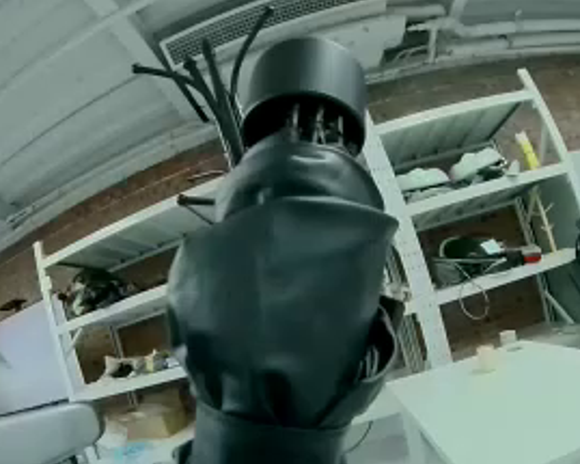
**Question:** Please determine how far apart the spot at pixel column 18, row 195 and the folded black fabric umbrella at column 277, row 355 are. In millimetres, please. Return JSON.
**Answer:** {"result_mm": 3444}

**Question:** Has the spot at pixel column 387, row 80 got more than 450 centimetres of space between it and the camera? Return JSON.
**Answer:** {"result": false}

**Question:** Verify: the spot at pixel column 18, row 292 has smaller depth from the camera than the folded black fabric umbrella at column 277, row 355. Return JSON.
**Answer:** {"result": false}

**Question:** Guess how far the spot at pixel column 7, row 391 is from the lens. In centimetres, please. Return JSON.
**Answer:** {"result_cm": 172.2}

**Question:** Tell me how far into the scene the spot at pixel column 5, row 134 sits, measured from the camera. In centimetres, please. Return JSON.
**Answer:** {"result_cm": 184.9}

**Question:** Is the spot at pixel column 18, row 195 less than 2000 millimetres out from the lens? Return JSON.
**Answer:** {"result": false}

